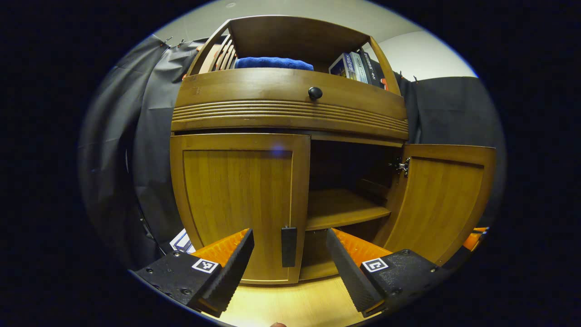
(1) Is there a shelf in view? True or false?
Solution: true
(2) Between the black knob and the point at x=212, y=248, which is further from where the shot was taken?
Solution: black knob
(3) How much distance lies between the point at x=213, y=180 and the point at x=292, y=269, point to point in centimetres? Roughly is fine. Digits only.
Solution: 34
